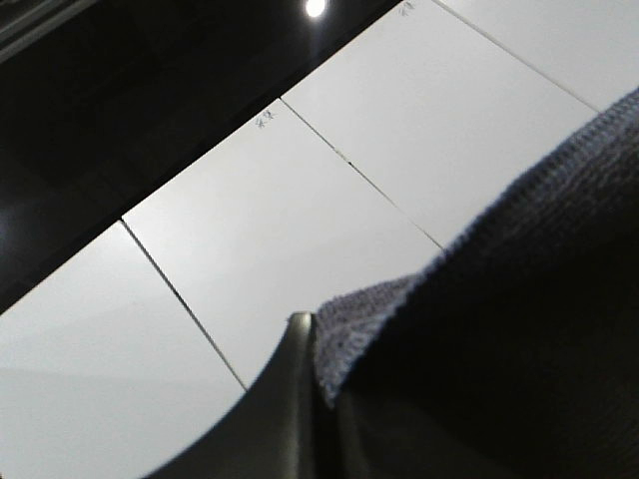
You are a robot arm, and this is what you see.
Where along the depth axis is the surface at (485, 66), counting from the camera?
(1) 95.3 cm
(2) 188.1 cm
1
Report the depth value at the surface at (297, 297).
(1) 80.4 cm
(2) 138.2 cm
1
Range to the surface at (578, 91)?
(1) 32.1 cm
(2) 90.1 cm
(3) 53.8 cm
2
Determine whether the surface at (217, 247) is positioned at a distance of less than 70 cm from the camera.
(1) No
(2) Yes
1
